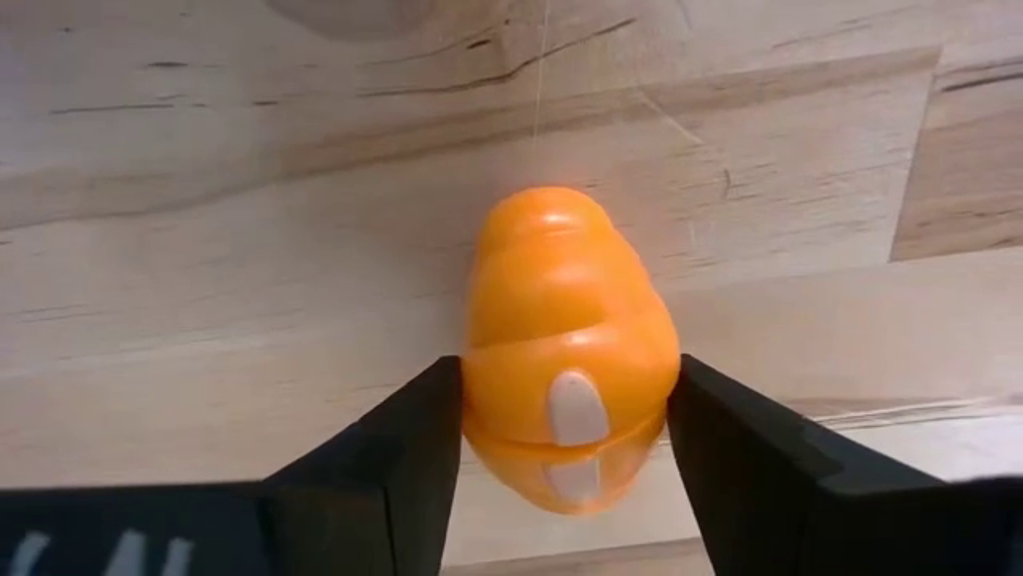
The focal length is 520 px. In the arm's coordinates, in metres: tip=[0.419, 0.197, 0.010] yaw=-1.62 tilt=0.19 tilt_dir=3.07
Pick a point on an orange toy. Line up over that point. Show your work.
Orange toy: pixel (569, 359)
Going straight down, the gripper lands at: (572, 378)
Gap right in the image ≈ -0.003 m
Gap up in the image ≈ 0.018 m
Image right, in the arm's axes = (cos(yaw), sin(yaw)) = (cos(-1.62), sin(-1.62)) = (-0.049, -0.999)
Image up, in the arm's axes = (-sin(yaw), cos(yaw)) = (0.999, -0.049)
Move = gap right × image right + gap up × image up = -0.003 × (-0.049, -0.999) + 0.018 × (0.999, -0.049) = (0.018, 0.002) m
New position = tip + move = (0.419, 0.197) + (0.018, 0.002) = (0.437, 0.199) m
Length of the move = √(0.018² + 0.002²) = 0.018 m
Lined up already (within 0.02 m)? 0.018 < 0.02, so yes
